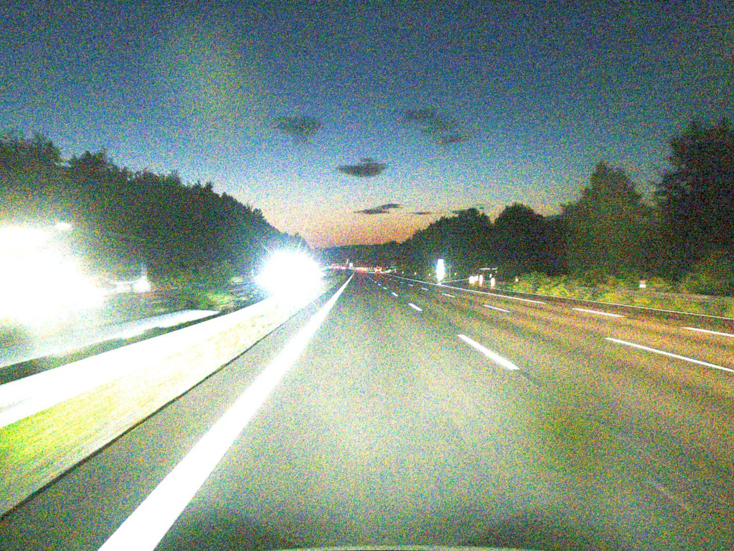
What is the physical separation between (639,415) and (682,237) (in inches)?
1521

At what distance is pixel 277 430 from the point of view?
7.30 m

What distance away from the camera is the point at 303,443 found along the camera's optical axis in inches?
268

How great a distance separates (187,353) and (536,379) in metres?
5.36

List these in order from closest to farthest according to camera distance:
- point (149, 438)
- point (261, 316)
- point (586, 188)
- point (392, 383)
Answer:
point (149, 438) → point (392, 383) → point (261, 316) → point (586, 188)

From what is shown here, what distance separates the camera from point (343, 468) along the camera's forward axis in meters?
5.92

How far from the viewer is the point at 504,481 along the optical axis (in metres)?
5.60

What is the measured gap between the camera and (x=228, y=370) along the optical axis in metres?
11.7

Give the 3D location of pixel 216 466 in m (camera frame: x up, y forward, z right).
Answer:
(-1.46, 5.98, -1.21)

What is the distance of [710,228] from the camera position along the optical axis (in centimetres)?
4192

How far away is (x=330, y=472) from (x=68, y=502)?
74.8 inches

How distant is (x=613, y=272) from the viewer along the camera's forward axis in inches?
2126

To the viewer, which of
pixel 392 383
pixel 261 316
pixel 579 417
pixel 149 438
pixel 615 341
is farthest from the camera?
pixel 261 316

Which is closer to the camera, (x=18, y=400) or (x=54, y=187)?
(x=18, y=400)

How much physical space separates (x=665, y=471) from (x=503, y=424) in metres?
2.05

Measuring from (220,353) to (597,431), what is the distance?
8.43m

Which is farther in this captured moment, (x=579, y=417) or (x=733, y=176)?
(x=733, y=176)

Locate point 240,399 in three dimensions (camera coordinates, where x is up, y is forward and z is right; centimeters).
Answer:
(-143, 898, -153)

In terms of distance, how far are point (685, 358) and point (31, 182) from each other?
62.7 m

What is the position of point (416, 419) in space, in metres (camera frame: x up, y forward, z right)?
(-1.45, 7.86, 0.53)

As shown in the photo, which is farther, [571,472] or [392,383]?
[392,383]

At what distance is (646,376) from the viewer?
38.2 feet

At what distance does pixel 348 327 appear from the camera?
69.1 ft
